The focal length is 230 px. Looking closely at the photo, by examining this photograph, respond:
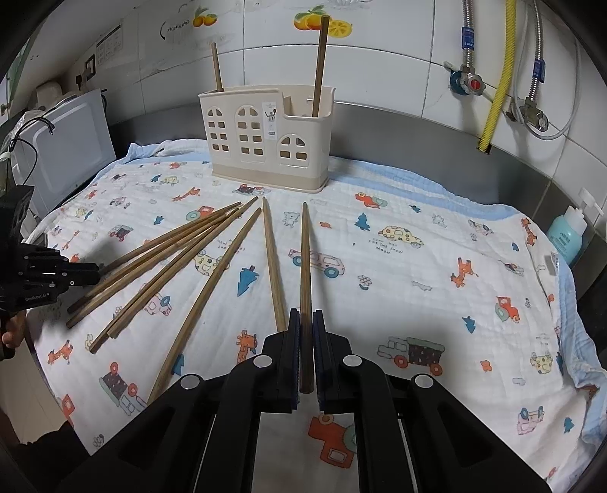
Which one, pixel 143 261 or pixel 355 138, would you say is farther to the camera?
pixel 355 138

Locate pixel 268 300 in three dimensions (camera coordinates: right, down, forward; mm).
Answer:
(-29, 36, 193)

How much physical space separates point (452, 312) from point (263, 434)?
18.8cm

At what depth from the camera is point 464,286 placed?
20.1cm

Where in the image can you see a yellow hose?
(506,63)

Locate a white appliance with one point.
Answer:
(64, 148)

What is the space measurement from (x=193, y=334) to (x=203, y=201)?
0.662ft

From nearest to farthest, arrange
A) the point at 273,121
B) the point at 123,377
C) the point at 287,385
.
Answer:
the point at 287,385, the point at 123,377, the point at 273,121

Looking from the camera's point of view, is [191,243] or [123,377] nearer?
[123,377]

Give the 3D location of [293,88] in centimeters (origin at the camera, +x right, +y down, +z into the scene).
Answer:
(-1.3, -23.8, 26.4)

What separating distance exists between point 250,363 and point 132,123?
713mm

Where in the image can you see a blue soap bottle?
(569, 235)

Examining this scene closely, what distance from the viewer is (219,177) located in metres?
0.35

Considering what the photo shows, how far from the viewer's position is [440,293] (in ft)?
0.65

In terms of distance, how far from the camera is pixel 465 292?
7.74 inches

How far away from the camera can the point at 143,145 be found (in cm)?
48.1

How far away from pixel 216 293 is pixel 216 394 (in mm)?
138

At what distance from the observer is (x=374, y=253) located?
233 millimetres

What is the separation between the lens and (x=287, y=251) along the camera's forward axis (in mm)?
233

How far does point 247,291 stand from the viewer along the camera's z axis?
19.8 cm
